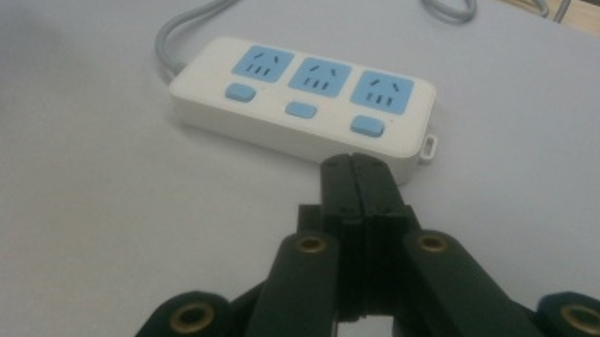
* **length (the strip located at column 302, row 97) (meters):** 0.174
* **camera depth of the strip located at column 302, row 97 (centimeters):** 23.2
